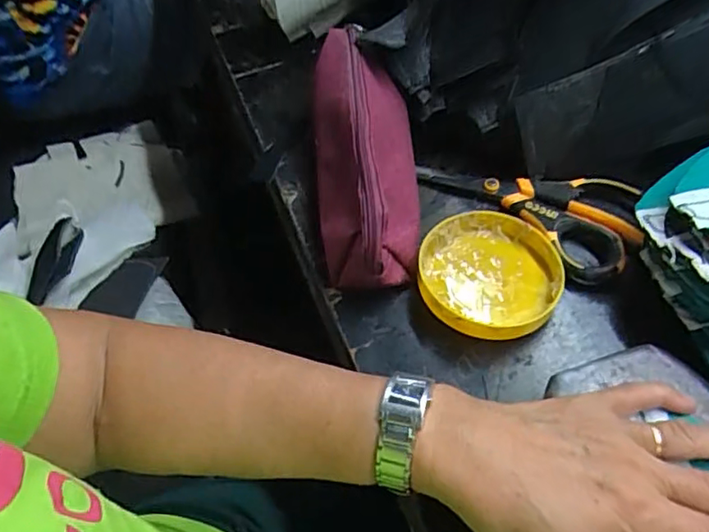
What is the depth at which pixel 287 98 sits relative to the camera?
1.728 ft

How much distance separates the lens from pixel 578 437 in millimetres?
278

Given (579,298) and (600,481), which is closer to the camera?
(600,481)

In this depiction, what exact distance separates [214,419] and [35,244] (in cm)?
56.0

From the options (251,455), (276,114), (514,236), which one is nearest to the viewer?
(251,455)

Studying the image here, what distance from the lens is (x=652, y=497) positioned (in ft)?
0.855

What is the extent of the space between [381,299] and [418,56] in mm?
187

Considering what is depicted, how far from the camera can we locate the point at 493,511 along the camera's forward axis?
0.261 m

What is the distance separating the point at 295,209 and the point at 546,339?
8.16 inches

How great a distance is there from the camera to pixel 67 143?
871mm

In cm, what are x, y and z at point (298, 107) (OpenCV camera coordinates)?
(-4.9, -13.8, 50.4)

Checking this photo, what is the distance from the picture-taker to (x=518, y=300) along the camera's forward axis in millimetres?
381

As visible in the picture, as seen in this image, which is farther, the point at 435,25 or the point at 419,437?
the point at 435,25

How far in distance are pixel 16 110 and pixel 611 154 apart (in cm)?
85.2

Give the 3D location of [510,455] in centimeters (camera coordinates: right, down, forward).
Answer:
(7.2, 8.7, 26.9)

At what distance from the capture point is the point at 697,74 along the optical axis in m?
0.366

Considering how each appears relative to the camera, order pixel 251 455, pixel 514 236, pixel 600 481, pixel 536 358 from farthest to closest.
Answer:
pixel 514 236, pixel 536 358, pixel 251 455, pixel 600 481

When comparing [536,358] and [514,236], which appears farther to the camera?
[514,236]

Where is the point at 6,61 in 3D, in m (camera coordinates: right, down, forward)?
(-0.487, -0.286, 0.811)

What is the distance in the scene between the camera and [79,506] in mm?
228

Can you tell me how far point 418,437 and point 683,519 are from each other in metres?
0.121

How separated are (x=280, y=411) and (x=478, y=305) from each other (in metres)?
0.153

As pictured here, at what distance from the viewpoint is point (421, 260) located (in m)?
0.395
